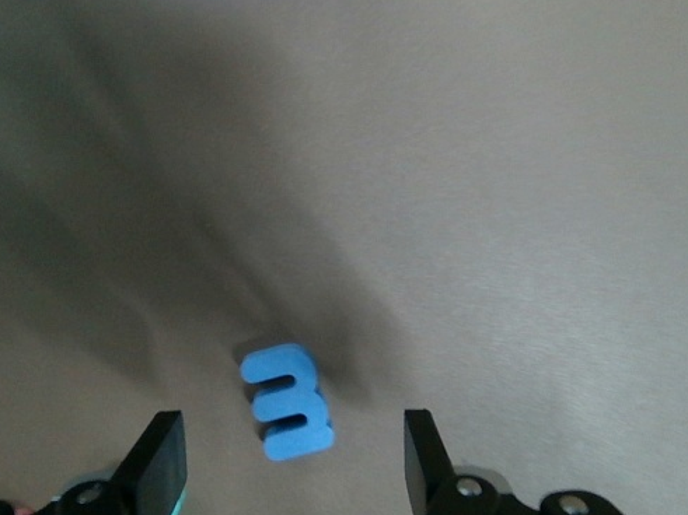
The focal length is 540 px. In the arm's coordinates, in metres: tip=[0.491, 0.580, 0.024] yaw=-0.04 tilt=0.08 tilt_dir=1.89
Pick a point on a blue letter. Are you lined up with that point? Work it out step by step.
Blue letter: at (289, 402)
Spot straight below the gripper: (298, 407)
Error right in the image ≈ -0.003 m
Error up in the image ≈ 0.002 m
Image right, in the arm's axes = (cos(yaw), sin(yaw)) = (cos(-0.04), sin(-0.04)) = (0.999, -0.040)
Image up, in the arm's axes = (-sin(yaw), cos(yaw)) = (0.040, 0.999)
Move = error right * image right + error up * image up = -0.003 * (0.999, -0.040) + 0.002 * (0.040, 0.999) = (-0.003, 0.002) m
Target = tip + move = (0.491, 0.580) + (-0.003, 0.002) = (0.488, 0.582) m
Length of the move = sqrt((-0.003)^2 + 0.002^2) = 0.004 m
Lined up (within 0.02 m)? 0.004 < 0.02, so yes
